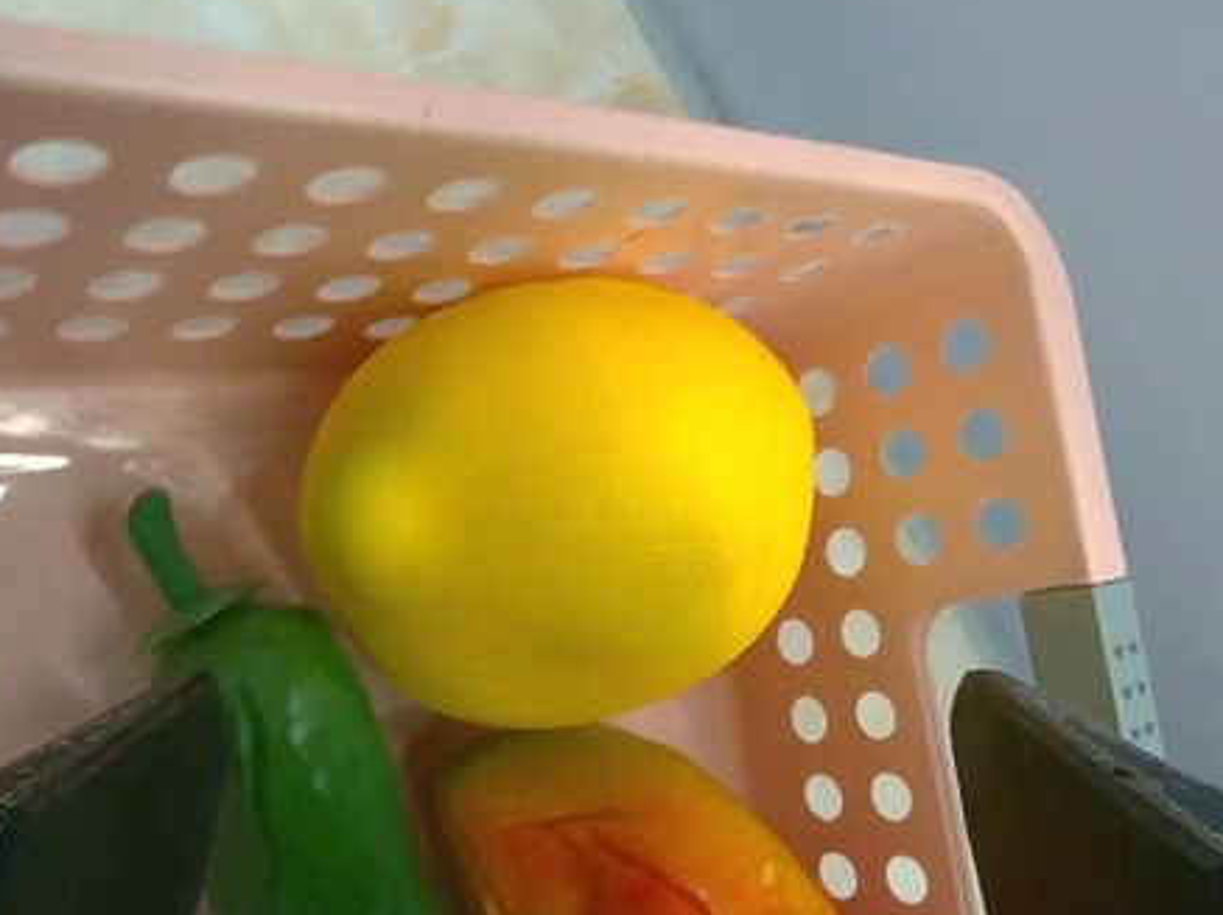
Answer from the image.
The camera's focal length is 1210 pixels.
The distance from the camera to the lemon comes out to 6.1 inches.
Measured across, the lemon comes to 2.9 inches.
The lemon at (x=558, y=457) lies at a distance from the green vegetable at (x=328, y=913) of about 2.6 inches.
